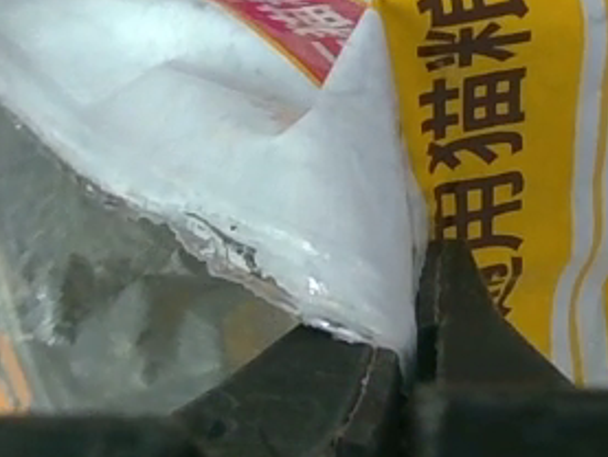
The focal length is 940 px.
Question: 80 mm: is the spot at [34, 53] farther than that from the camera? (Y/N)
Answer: Y.

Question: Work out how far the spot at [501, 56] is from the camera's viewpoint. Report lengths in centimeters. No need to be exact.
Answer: 14 cm.

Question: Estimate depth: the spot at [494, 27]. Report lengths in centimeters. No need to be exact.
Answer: 14 cm.

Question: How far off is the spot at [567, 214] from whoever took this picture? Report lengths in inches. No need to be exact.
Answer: 6 in.

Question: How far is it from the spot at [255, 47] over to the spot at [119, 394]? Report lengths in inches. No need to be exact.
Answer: 3 in.

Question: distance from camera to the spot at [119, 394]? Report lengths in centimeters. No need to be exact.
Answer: 19 cm.

